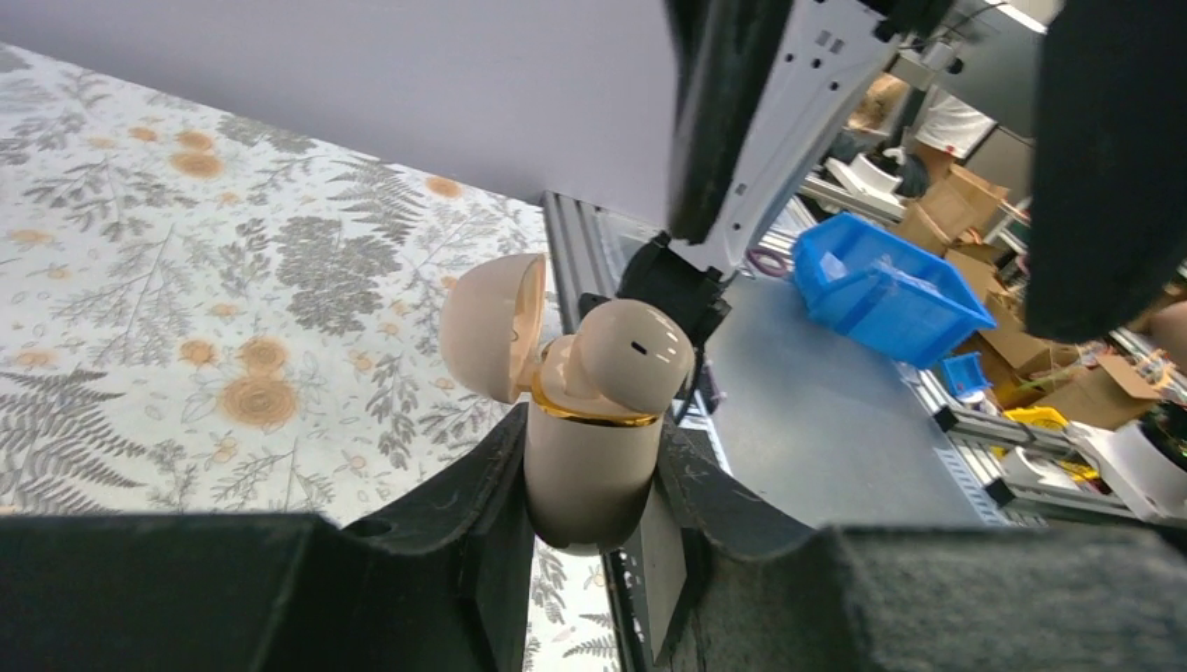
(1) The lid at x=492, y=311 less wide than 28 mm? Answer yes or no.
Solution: yes
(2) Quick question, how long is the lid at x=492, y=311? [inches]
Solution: I'd put the lid at x=492, y=311 at 0.9 in.
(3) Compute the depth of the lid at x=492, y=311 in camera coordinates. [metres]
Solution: That's 0.093 m.
